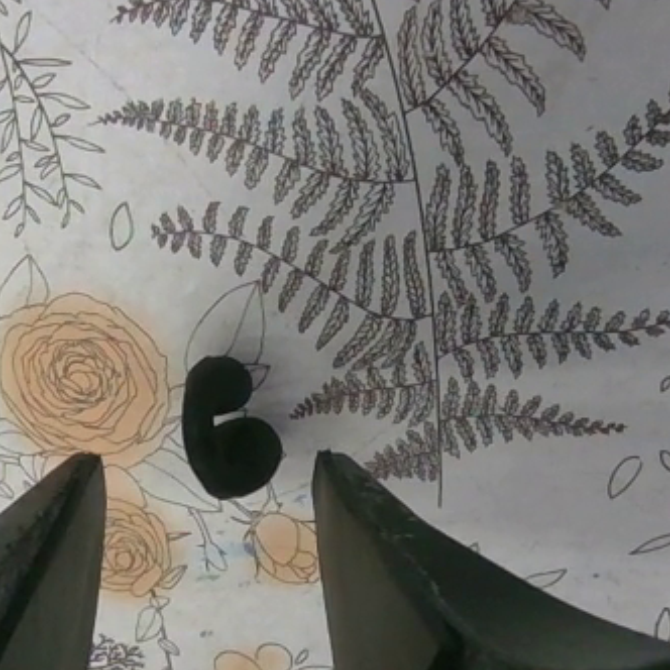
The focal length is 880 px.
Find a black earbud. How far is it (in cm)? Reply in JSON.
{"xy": [237, 447], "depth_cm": 16.6}
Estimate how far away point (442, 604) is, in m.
0.08
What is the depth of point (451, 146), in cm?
14.6
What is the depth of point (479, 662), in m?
0.06
